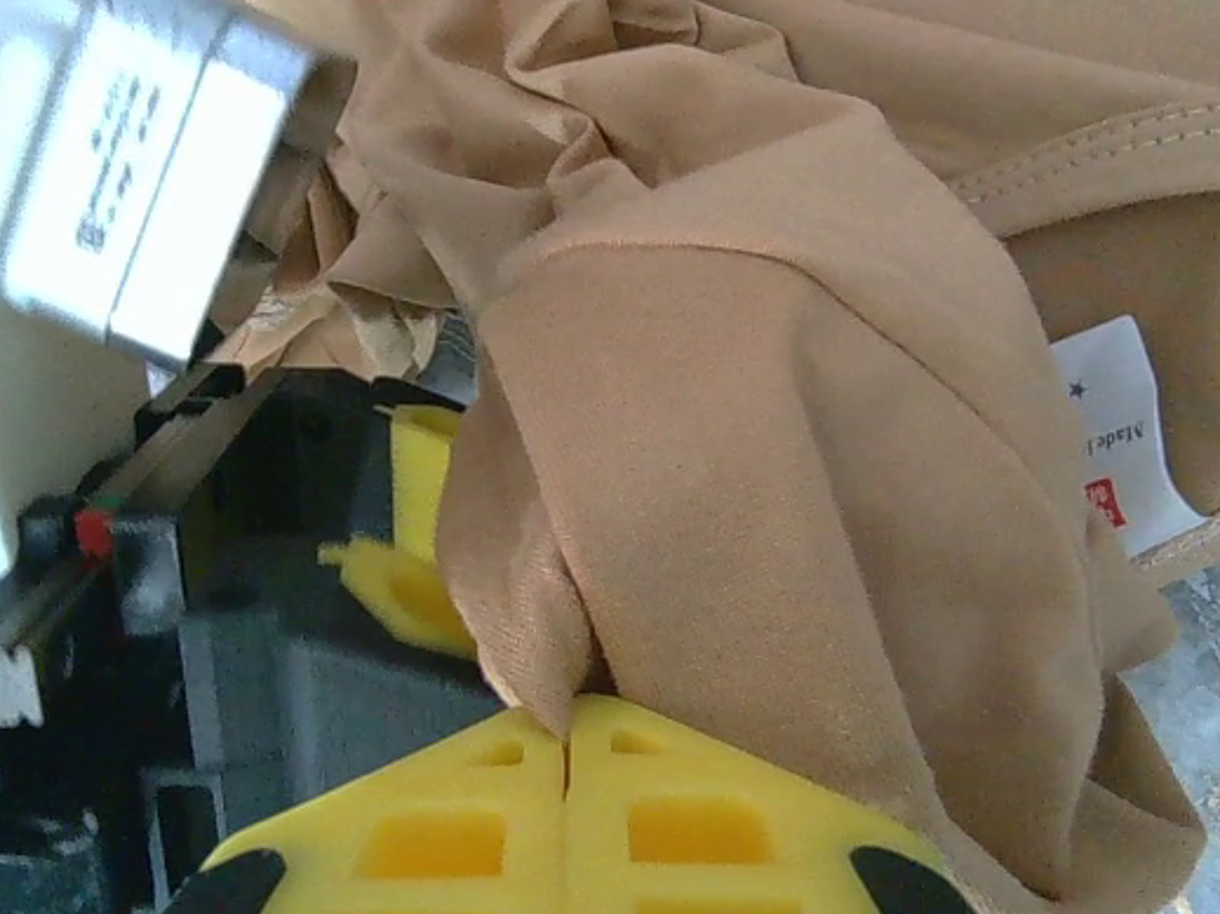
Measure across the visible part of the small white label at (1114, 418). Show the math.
Real size ≈ 3.5 cm
Opposite edges: (1084, 332), (1158, 543)
Size in pixels = √((1158 − 1084)² + (543 − 332)²) = 224 px
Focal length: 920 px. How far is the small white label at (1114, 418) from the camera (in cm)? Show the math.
Depth = focal length × real size / size in pixels = 920 × 3.5 / 224 = 14.4 cm
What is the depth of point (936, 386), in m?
0.099
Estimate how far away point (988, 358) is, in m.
0.099
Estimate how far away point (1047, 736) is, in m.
0.107
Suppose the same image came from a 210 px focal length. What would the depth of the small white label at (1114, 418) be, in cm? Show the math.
Depth = focal length × real size / size in pixels = 210 × 3.5 / 224 = 3.3 cm
